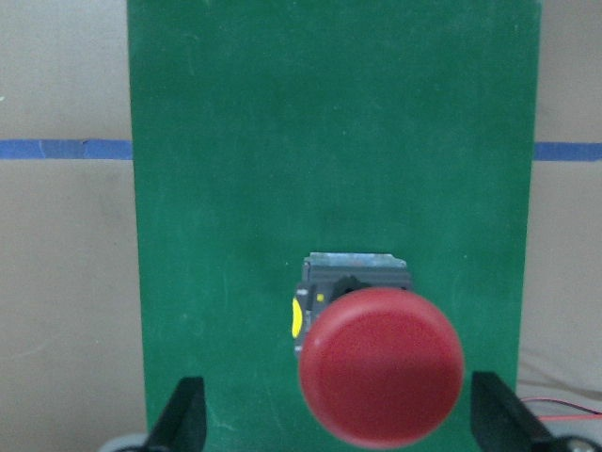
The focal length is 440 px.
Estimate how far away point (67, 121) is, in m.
0.228
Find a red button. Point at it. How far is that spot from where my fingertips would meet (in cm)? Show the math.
Where the fingertips would meet: at (335, 383), depth ≈ 16.0 cm
Red button: at (381, 362), depth ≈ 12.9 cm
Forward = object depth - fingertip depth = 12.9 - 16.0 = -3.1 cm
Right of the fingertips ≈ 1.1 cm
Down from the fingertips ≈ -1.8 cm
Total distance = sqrt(forward^2 + right^2 + down^2) = sqrt((-3.1)^2 + 1.1^2 + (-1.8)^2) = 3.7 cm
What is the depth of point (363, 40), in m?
0.160
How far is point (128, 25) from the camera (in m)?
0.155
